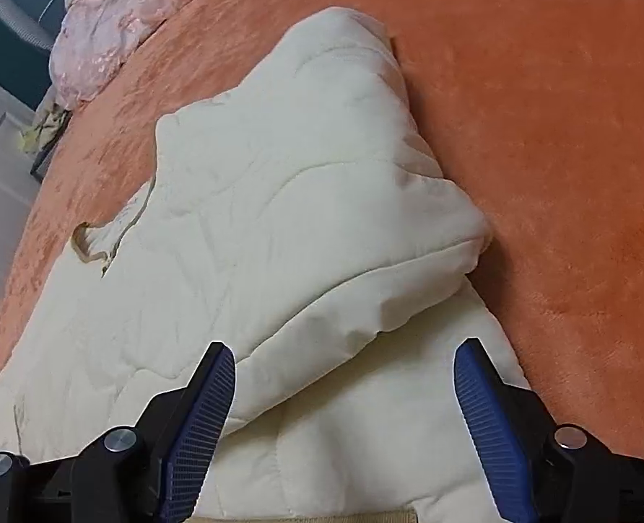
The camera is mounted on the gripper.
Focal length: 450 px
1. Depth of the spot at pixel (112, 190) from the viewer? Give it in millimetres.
510 millimetres
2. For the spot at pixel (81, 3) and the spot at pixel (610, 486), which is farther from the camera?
the spot at pixel (81, 3)
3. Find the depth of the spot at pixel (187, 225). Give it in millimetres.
265 millimetres
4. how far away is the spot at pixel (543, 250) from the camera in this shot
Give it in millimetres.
146 millimetres
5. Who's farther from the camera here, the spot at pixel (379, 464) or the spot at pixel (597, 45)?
the spot at pixel (597, 45)
